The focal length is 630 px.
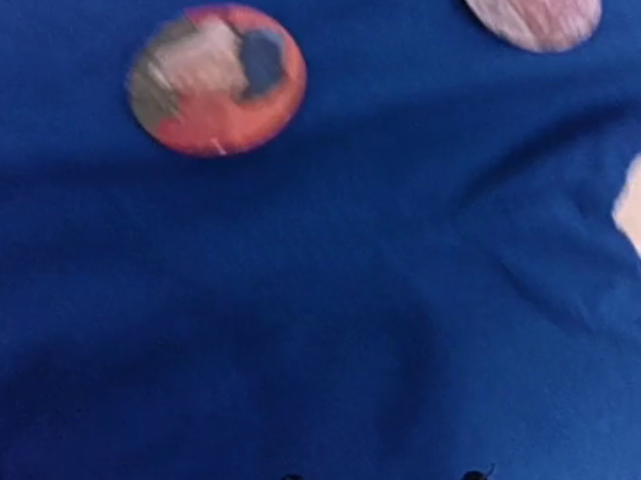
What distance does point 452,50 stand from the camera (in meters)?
0.165

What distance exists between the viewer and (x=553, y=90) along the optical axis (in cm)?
16.6

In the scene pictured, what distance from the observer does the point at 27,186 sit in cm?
15.1

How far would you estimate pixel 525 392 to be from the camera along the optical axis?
0.159m

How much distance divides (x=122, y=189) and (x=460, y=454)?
11.1cm

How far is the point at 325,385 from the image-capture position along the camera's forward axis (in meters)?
0.153

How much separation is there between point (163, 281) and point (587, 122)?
12.5 cm

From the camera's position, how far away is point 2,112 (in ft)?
0.499

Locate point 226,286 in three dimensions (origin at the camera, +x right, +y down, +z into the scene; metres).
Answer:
(-0.023, 0.012, 0.154)

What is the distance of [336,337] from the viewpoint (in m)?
0.155

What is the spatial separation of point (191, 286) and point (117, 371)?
2.9 cm

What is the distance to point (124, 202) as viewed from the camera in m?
0.154

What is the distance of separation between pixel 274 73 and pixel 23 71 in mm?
70

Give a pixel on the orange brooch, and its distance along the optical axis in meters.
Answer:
(216, 82), 0.157 meters

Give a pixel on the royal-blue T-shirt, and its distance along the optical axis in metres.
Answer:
(339, 330), 0.155 metres

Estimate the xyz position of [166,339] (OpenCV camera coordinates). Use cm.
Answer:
(-3.8, 2.5, 15.1)
